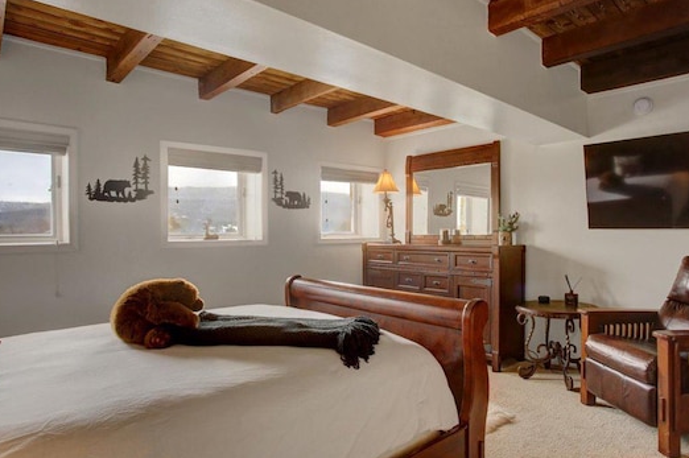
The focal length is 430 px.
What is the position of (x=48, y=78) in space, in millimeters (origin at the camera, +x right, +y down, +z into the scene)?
(-2072, -1055, 3163)

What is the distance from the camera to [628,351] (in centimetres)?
242

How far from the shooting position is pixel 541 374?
11.4ft

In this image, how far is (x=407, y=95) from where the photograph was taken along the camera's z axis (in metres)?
2.57

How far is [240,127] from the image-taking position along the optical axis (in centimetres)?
406

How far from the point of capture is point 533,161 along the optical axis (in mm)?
3952

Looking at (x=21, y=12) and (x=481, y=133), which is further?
(x=481, y=133)

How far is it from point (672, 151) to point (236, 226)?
370 centimetres

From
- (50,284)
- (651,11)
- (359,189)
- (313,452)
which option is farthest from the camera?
(359,189)

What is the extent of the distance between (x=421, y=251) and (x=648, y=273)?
1.91m

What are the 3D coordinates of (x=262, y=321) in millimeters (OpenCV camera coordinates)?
(-370, 420, 1960)

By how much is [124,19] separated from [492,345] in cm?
341

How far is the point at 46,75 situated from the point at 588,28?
3.70 m

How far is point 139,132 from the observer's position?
11.6 feet

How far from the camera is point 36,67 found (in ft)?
10.2

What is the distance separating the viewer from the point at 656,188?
3.11 metres

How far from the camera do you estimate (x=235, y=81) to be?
336cm

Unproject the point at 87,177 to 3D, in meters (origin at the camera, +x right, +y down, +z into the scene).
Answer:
(-1.89, -0.38, 3.31)

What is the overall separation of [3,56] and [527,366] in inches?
173

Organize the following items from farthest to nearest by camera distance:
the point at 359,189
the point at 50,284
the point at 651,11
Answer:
the point at 359,189, the point at 50,284, the point at 651,11

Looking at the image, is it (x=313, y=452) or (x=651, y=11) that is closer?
(x=313, y=452)

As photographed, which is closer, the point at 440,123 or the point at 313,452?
the point at 313,452

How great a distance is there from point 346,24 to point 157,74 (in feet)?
7.73
